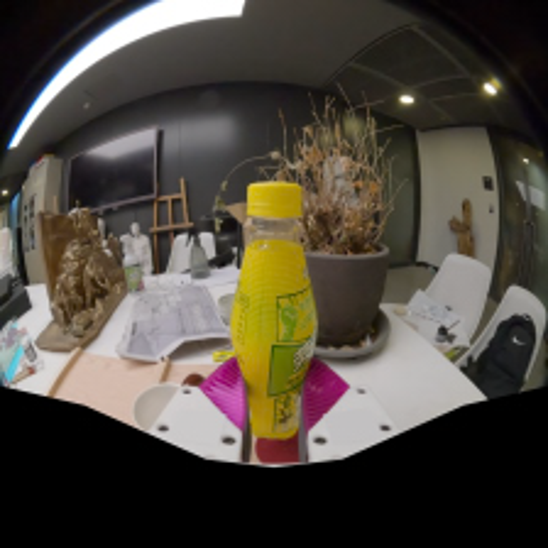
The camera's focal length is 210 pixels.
Q: If a robot cleared objects in order of distance from the camera, nearest first, would the yellow bottle at (272, 321) be cleared before the potted dry plant? Return JSON.
A: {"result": "yes"}
Q: To stretch a string straight from the camera to one object, which needs the shorter string, the potted dry plant or the yellow bottle at (272, 321)? Return JSON.
A: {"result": "the yellow bottle"}
